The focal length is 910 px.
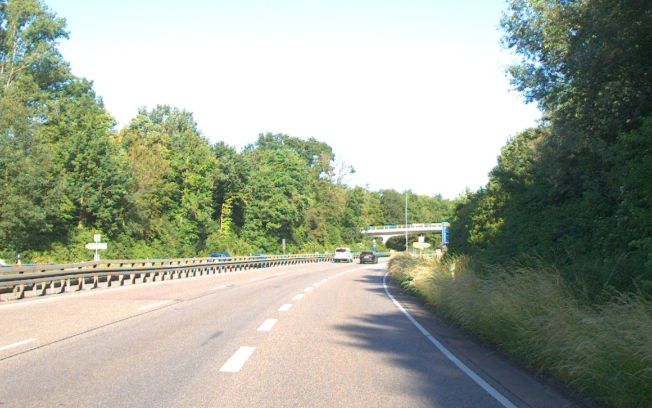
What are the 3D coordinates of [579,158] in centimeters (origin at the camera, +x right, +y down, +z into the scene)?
(781, -131, 2803)

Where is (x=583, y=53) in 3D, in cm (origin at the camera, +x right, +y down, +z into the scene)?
(703, -390, 2494)

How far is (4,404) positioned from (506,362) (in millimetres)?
7252

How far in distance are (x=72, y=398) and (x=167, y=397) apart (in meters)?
0.97

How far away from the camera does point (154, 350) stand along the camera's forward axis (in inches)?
551

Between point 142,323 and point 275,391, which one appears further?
point 142,323

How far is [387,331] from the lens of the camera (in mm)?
17993

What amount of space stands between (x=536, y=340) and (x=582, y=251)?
15.4m

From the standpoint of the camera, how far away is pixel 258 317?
69.8ft

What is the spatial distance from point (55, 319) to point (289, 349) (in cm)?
751

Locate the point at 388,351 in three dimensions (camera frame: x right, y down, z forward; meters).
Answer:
(0.99, 2.22, 14.30)

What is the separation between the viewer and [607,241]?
22924 mm

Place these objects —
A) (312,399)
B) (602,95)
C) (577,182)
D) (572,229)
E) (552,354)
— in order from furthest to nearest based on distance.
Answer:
1. (577,182)
2. (572,229)
3. (602,95)
4. (552,354)
5. (312,399)

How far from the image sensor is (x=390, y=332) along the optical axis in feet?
58.2

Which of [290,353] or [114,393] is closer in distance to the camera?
[114,393]

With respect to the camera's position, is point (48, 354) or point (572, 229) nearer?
point (48, 354)

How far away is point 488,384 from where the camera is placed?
10.8 meters

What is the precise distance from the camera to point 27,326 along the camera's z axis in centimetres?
1779

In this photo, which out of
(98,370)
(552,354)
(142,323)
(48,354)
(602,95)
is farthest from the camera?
(602,95)

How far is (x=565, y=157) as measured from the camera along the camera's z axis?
3019cm

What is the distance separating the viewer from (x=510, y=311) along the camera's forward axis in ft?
37.2

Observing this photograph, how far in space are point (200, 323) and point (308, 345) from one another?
4.72 meters

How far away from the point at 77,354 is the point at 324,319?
26.8 feet
